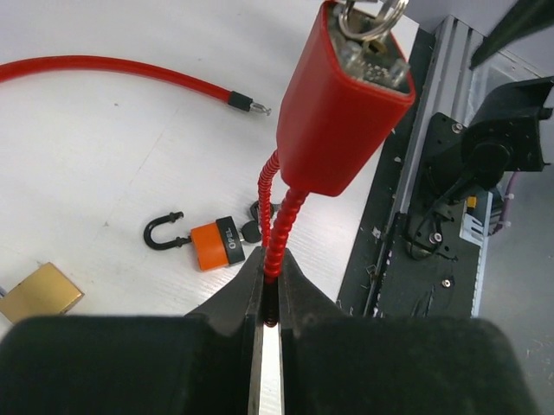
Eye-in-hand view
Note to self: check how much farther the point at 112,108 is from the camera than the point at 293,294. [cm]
Approximately 25.5 cm.
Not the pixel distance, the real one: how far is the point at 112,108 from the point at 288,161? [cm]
That's roughly 33.6 cm.
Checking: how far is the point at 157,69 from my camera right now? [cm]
I'd say 36.4 cm.
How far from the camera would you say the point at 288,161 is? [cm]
7.6 cm.
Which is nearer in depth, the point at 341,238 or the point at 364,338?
The point at 364,338 is the nearer one.
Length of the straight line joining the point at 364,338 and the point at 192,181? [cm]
roughly 33.0 cm
